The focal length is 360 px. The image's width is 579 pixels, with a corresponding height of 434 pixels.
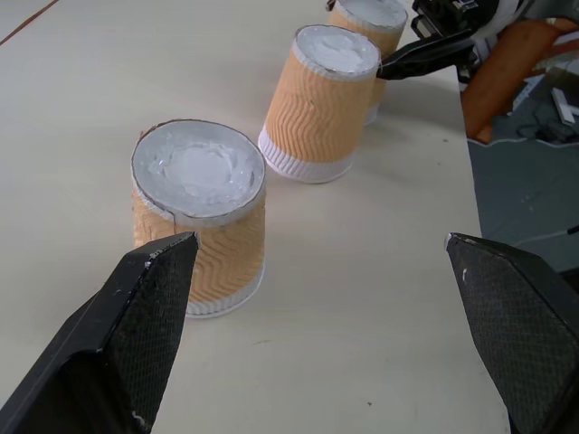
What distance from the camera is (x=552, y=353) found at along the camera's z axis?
0.06m

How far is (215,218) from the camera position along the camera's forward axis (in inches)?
5.72

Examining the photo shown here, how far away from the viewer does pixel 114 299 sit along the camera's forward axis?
65 millimetres

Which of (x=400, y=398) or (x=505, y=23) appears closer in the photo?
(x=400, y=398)

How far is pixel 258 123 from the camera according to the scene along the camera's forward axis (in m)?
0.29

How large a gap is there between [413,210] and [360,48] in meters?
0.12

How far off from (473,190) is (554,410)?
0.27m

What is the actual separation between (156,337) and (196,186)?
0.09 meters

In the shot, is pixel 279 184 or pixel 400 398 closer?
pixel 400 398

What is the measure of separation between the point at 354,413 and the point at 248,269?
9.5 cm

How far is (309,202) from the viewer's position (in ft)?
0.85

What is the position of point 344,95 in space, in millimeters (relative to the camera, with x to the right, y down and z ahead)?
(33, -75, 217)

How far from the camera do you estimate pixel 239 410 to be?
0.18 metres

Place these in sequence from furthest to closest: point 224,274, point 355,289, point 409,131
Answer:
point 409,131, point 355,289, point 224,274

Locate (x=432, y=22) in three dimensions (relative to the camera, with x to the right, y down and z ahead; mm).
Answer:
(115, -158, 284)

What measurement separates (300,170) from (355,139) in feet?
0.14

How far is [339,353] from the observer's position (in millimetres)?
203

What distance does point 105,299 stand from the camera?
0.07 metres

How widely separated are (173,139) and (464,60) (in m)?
0.24

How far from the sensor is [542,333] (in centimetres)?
6.4

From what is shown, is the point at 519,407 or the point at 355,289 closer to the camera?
the point at 519,407

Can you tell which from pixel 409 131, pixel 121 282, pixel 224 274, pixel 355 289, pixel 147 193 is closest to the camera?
pixel 121 282

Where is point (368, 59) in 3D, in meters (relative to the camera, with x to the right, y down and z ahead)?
(0.048, -0.098, 0.218)
